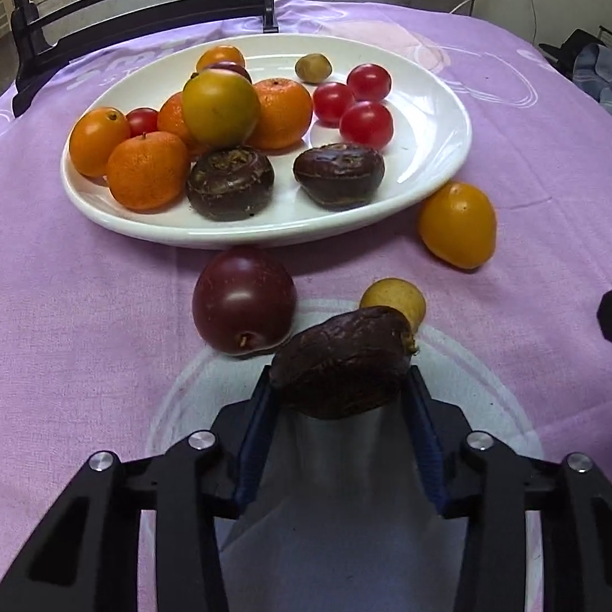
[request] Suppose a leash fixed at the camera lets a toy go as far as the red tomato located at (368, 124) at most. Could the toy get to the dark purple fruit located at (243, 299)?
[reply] Yes
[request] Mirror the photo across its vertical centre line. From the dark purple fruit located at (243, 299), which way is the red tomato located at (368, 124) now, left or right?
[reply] Left
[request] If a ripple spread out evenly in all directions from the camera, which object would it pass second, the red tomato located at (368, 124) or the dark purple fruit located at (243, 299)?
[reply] The red tomato
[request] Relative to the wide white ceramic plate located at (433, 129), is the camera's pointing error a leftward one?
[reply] Yes
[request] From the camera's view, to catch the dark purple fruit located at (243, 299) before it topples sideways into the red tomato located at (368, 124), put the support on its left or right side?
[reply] Right
